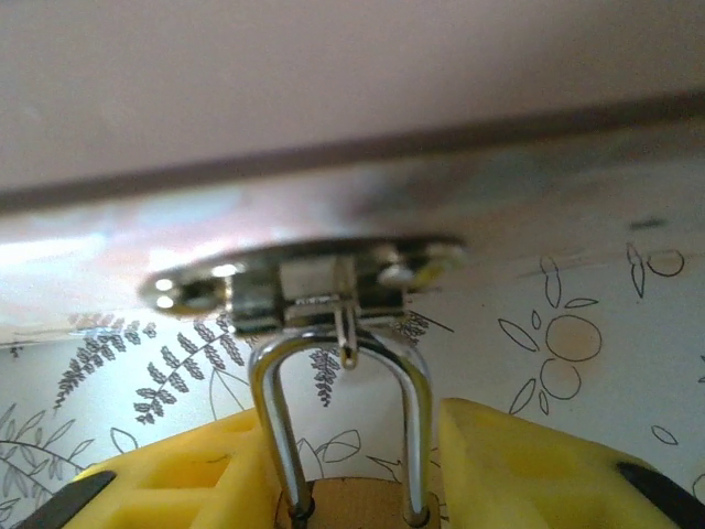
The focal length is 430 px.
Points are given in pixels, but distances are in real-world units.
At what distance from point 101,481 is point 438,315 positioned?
0.076m

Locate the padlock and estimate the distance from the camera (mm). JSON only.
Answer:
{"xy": [354, 513], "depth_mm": 89}

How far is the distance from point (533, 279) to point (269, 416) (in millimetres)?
73

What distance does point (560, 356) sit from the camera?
106 mm

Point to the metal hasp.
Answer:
(308,281)

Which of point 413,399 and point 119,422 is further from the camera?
point 119,422

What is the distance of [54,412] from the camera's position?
0.357 ft

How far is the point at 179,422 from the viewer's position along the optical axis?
107 millimetres

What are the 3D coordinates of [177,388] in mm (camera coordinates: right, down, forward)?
(-43, 31, 109)

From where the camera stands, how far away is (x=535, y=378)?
106 mm

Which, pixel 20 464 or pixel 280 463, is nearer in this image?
pixel 280 463

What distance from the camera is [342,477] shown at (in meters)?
0.100

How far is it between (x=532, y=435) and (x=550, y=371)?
0.127 ft

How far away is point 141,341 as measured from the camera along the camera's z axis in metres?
0.110

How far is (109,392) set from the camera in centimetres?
10.9

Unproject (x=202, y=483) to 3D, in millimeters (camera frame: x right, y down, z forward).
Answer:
(-25, 37, 73)

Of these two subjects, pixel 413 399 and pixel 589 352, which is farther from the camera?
pixel 589 352

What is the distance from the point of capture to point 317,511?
88 millimetres
